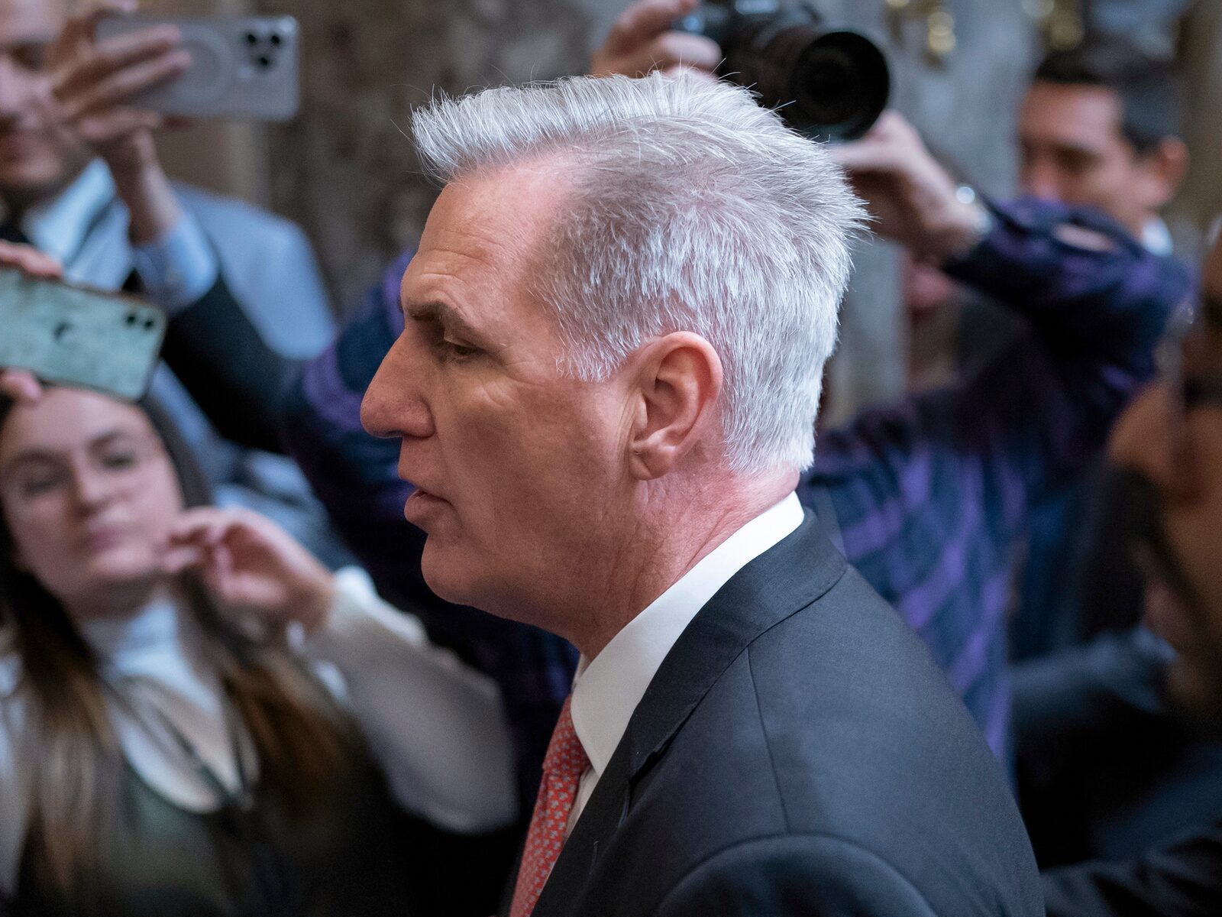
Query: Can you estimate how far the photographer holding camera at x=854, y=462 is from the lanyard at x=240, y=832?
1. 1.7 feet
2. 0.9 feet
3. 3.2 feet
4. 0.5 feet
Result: 1
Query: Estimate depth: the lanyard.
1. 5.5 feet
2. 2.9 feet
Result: 1
